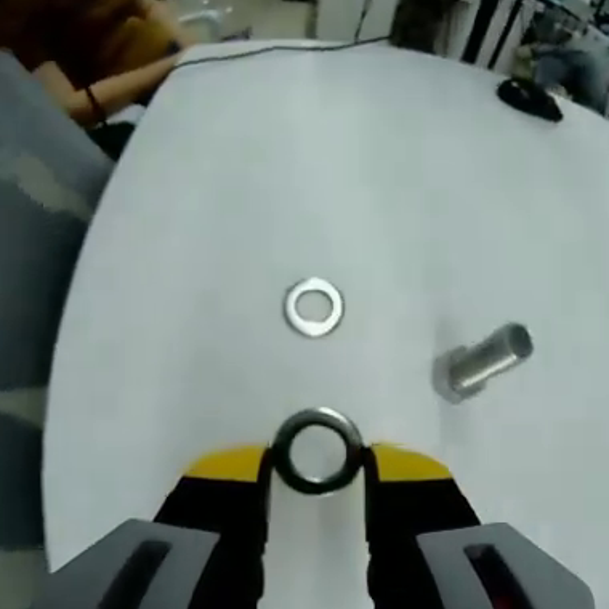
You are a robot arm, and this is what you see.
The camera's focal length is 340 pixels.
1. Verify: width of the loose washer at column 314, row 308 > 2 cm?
yes
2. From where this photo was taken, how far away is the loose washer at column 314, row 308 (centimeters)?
About 19.6 cm.
